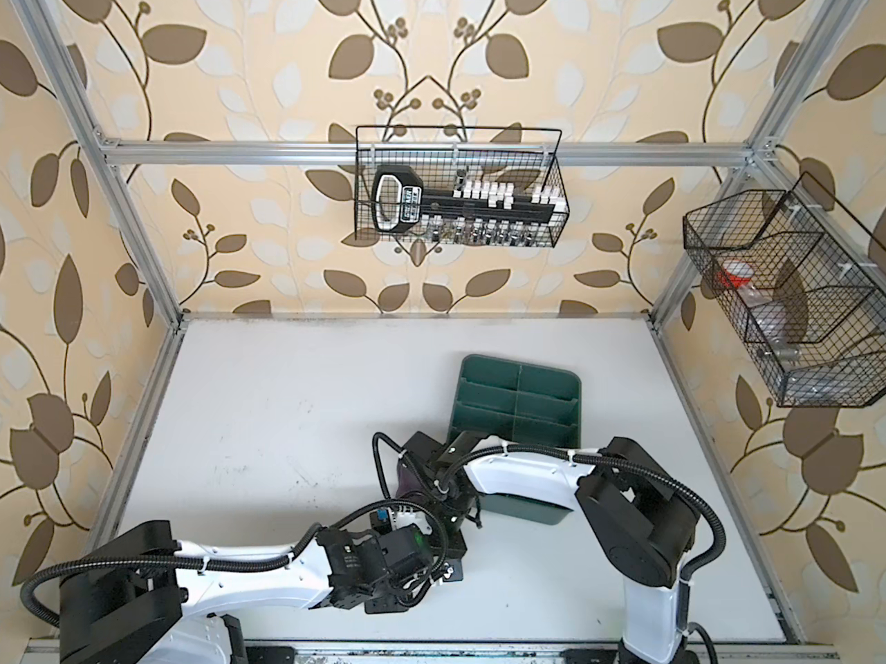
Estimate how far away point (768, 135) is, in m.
0.887
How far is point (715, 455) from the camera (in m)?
1.040
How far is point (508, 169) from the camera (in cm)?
95.1
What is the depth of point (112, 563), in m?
0.454
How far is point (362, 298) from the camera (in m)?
1.221
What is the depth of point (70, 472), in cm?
88.0
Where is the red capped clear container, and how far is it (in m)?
(734, 273), 0.821 m
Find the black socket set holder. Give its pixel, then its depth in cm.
(476, 212), 84.6 cm
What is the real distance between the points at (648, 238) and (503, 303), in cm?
33.4
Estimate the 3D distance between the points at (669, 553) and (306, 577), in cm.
36.6
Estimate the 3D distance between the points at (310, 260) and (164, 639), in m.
0.848
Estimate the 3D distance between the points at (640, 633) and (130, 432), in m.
0.987
